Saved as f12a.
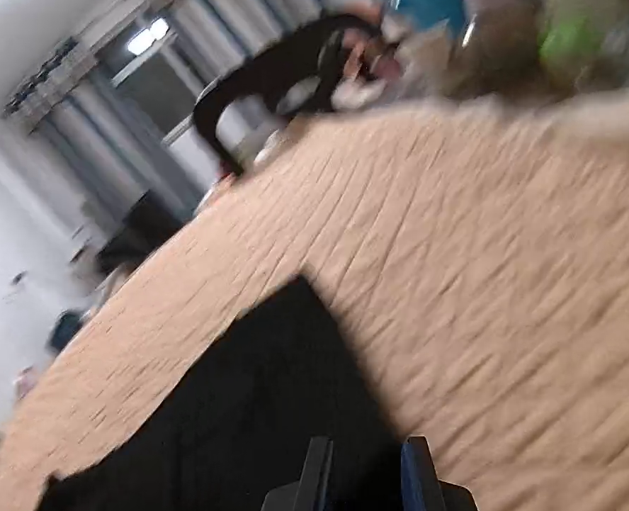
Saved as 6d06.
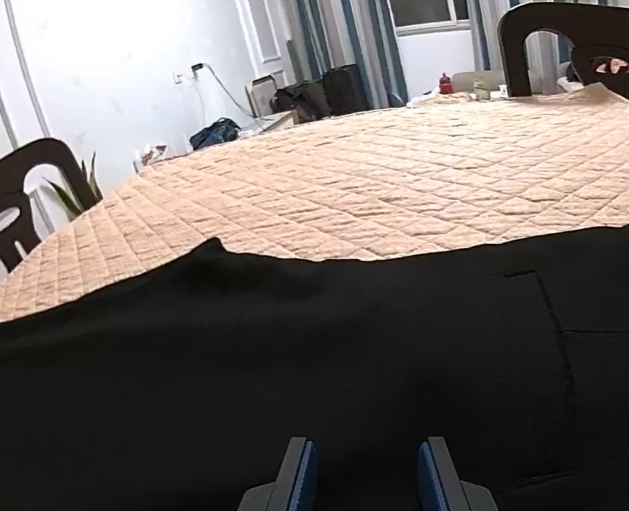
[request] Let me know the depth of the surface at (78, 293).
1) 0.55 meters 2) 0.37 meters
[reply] 2
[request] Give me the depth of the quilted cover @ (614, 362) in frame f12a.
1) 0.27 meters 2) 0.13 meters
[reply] 2
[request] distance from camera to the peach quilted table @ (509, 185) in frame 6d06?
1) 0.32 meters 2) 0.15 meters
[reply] 1
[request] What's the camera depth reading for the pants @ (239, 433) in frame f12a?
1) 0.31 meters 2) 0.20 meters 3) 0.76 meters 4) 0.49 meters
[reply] 2
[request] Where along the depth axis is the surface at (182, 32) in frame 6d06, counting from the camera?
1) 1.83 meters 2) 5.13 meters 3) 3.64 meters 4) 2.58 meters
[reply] 4
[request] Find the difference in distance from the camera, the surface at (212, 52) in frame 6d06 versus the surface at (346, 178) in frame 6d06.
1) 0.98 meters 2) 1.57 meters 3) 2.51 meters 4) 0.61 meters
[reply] 3
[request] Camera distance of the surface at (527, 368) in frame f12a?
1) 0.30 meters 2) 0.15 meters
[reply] 2
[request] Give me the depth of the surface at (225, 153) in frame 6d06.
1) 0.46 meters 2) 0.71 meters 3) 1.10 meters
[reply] 2
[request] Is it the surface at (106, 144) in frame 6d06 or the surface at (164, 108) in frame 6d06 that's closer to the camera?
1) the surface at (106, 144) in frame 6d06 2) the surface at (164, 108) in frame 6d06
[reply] 1
